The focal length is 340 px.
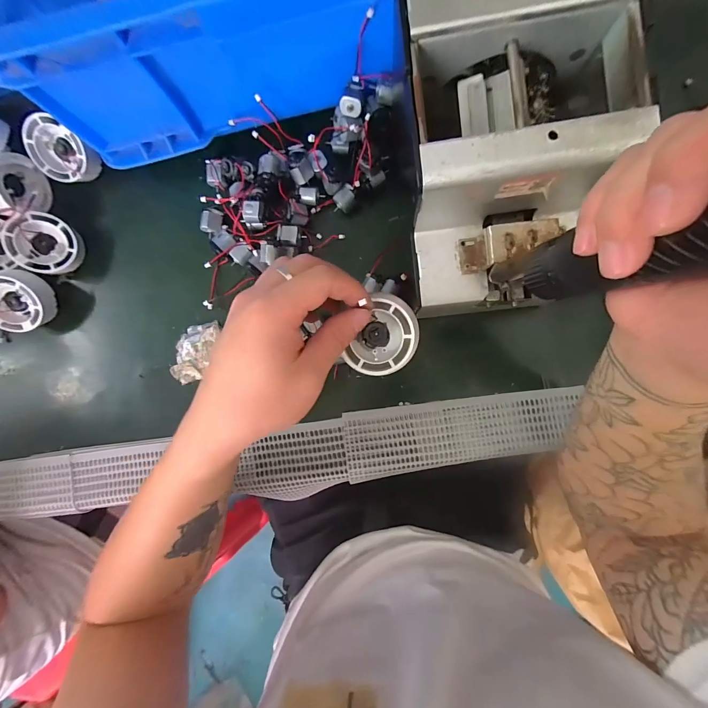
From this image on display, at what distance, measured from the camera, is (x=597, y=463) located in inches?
9.37

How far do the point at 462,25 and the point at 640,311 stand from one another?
18.1 centimetres

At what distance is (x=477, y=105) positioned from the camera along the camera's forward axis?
8.01 inches

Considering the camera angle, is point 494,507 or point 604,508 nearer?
point 604,508

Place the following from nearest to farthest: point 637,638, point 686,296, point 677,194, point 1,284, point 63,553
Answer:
point 677,194 → point 686,296 → point 637,638 → point 1,284 → point 63,553

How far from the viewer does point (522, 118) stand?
0.196 m

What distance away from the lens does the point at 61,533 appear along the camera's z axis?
0.482 meters

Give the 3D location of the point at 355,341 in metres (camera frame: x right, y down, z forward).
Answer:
(0.001, -0.009, 0.249)

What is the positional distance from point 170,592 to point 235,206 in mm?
335

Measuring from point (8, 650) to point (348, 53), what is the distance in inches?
30.71

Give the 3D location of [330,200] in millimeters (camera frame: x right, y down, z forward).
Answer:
(-23, -149, 330)

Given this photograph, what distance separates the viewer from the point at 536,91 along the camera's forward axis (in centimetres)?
23.9

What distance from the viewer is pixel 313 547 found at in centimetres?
39.8

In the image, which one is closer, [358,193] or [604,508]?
[604,508]

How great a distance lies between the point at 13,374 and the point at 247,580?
103.0 cm

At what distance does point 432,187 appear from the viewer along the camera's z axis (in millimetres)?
188

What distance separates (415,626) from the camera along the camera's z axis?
0.886 ft

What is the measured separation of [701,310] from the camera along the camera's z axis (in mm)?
126

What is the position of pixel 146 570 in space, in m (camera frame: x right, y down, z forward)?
(-0.152, 0.159, 0.249)

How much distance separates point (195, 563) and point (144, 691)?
125 mm

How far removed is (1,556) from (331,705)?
53.2cm

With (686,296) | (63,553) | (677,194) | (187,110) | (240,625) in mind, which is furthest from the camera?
(240,625)

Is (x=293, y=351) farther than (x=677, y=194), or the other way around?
(x=293, y=351)
